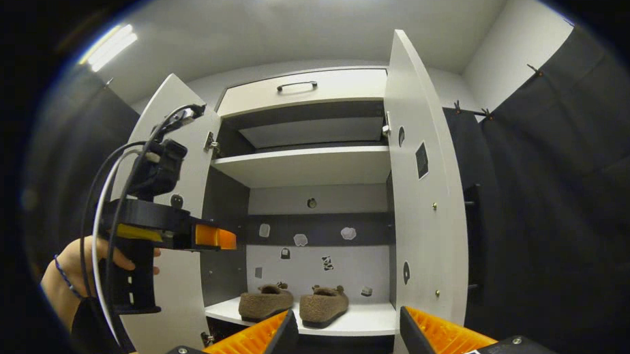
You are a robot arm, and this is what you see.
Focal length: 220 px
what is distance of the cabinet at pixel (308, 91) to the camera -> 0.589 metres
How far back from the lens is the spot at pixel (464, 170)? -> 0.851 metres
What is the depth value of the spot at pixel (423, 70)? -> 0.230 metres
